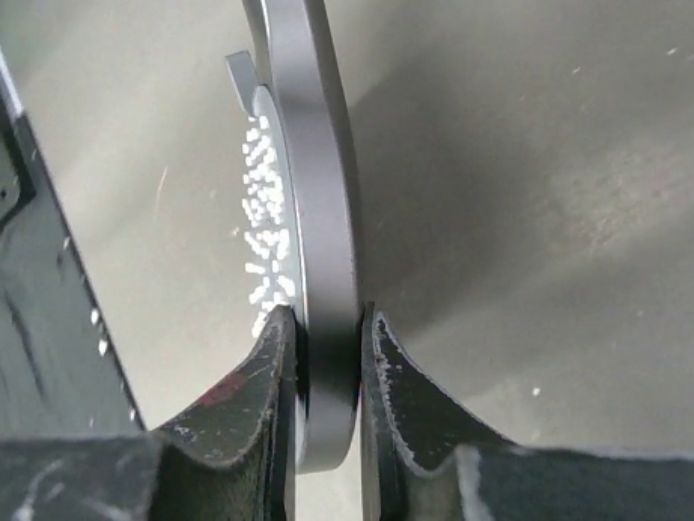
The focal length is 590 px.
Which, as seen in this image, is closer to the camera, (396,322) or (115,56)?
(396,322)

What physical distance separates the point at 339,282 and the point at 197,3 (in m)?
0.195

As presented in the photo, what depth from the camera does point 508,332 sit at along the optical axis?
20.9 cm

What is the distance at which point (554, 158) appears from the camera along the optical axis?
19.6 cm

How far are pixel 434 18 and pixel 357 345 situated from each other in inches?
5.39

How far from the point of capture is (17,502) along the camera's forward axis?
0.032 metres

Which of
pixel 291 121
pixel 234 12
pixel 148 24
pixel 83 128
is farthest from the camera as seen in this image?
pixel 83 128

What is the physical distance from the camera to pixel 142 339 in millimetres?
301

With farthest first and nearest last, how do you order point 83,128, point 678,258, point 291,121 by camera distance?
point 83,128 > point 678,258 > point 291,121

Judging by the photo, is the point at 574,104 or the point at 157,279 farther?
the point at 157,279

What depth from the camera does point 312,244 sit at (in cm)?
13.1

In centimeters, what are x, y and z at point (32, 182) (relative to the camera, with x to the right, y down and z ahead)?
(-17.9, -4.4, 33.3)

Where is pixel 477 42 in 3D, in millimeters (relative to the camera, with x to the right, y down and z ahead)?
(46, -77, 206)

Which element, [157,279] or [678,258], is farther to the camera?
[157,279]

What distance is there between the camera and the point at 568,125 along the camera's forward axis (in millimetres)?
193

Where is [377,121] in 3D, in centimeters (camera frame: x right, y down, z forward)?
(1.2, -5.4, 22.7)

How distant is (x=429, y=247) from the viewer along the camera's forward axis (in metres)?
0.221

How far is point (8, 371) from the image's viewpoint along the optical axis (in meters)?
0.349

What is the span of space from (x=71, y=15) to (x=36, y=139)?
7.2 cm

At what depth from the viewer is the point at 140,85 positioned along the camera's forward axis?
289mm

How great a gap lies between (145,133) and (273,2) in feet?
0.571

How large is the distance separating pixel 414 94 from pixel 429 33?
22 mm

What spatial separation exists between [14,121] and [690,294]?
0.350 meters
